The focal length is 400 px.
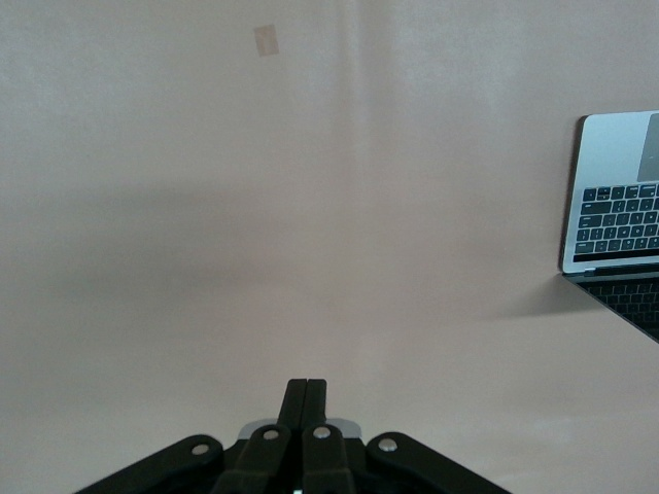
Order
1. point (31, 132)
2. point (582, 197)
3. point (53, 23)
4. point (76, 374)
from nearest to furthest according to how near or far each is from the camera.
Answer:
1. point (53, 23)
2. point (31, 132)
3. point (582, 197)
4. point (76, 374)

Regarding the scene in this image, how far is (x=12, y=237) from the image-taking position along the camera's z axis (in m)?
0.504

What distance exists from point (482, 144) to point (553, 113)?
9.3cm

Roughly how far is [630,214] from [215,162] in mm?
548

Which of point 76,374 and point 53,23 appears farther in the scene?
point 76,374

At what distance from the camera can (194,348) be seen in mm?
570

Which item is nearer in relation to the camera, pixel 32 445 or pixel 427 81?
pixel 427 81

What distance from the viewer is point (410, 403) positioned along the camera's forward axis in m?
0.622

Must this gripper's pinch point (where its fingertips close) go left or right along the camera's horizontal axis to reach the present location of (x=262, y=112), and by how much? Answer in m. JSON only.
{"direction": "left", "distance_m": 0.073}

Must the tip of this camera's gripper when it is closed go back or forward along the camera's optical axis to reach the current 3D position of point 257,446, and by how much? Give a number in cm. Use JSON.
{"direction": "back", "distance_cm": 5.2}

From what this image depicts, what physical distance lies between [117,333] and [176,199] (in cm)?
21.8

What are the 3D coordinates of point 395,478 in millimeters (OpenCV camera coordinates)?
(16, 57, 100)

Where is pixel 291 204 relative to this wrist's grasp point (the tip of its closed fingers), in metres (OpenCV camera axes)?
(-0.041, -0.122, 0.344)

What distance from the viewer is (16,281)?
0.524 m

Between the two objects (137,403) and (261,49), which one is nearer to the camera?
(261,49)

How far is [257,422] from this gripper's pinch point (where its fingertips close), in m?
0.496

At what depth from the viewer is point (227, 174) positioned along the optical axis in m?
0.492

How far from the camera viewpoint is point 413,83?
46.8 centimetres

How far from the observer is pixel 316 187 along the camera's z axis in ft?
1.649

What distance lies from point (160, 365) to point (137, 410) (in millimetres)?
90

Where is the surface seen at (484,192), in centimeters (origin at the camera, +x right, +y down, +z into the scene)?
(19.7, -7.6, 51.6)

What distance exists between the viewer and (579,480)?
27.43 inches

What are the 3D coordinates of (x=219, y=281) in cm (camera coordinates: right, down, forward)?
(-15.2, 4.0, 53.8)

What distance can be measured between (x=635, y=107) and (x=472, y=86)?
211 mm

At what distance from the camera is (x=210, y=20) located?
0.435m

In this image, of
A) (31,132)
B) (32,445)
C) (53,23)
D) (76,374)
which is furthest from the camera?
(32,445)

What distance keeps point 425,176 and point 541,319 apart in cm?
28.3
